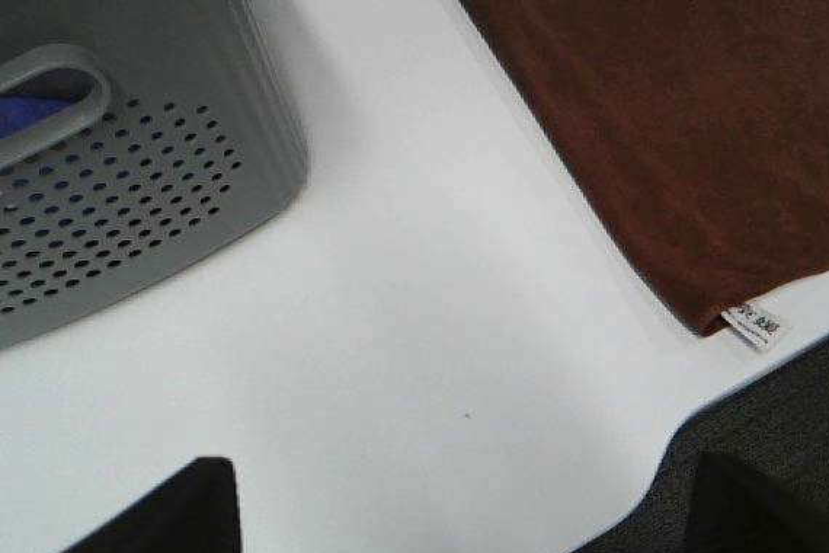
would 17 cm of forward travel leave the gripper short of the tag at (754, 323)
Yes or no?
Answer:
yes
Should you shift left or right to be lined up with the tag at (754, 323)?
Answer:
The tag at (754, 323)? right.
